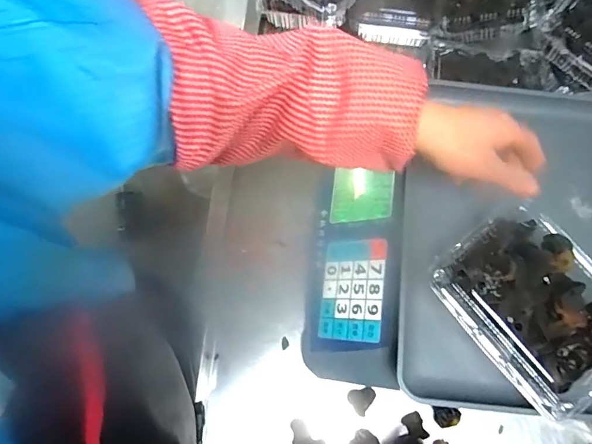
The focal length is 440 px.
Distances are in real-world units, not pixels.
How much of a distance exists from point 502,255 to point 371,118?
186 millimetres

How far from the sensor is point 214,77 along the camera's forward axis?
30.4 centimetres

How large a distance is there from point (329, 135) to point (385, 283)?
200 mm

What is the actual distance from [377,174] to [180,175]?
0.950 m

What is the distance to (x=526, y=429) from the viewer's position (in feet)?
1.573

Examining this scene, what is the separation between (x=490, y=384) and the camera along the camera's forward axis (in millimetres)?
384

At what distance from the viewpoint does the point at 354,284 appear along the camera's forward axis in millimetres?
481

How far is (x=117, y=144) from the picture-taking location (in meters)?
0.257

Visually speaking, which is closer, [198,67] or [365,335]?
[198,67]

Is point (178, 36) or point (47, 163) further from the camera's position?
point (178, 36)

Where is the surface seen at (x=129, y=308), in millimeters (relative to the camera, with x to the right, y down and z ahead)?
(-210, 110, 569)

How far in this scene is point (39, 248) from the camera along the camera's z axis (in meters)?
0.227

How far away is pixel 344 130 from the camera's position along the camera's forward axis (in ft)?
1.035

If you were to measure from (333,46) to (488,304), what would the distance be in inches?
10.12

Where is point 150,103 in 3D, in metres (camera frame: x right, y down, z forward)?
(-0.084, -0.069, 0.264)

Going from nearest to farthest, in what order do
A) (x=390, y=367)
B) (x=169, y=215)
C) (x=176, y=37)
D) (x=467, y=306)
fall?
(x=176, y=37) → (x=467, y=306) → (x=390, y=367) → (x=169, y=215)

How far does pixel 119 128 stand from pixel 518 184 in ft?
0.975

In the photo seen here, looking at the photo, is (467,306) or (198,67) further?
(467,306)

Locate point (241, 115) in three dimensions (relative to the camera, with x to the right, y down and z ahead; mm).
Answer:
(-37, -74, 313)

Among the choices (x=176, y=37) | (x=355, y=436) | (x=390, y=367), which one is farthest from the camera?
(x=355, y=436)

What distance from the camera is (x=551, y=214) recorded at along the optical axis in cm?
43.9

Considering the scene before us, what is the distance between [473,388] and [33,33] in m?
0.411

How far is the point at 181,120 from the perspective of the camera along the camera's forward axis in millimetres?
303
